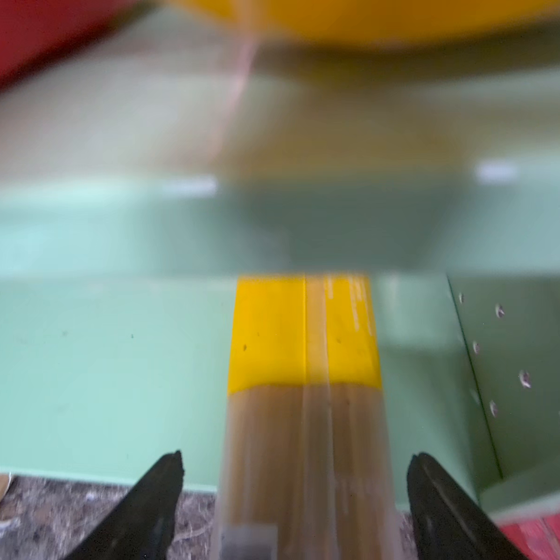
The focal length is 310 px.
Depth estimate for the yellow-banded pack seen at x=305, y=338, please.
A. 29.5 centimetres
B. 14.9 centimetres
B
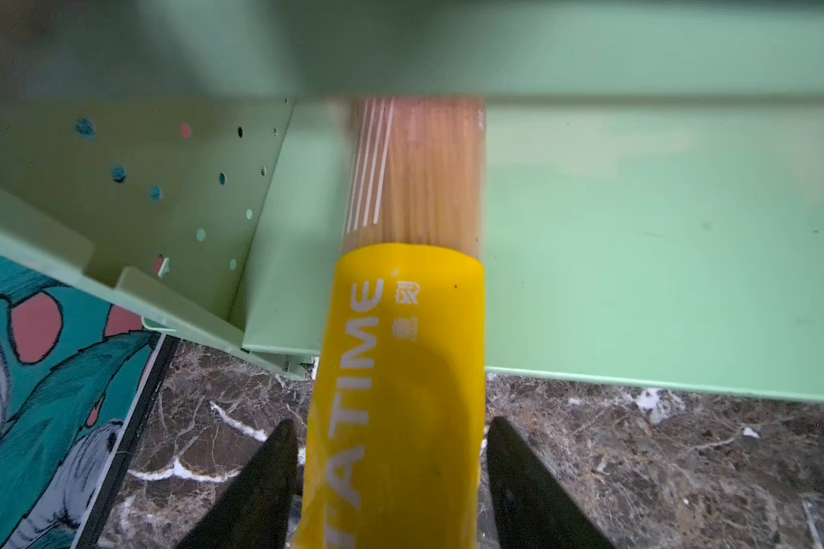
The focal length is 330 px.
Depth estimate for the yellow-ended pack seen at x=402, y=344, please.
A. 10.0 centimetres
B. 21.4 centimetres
A
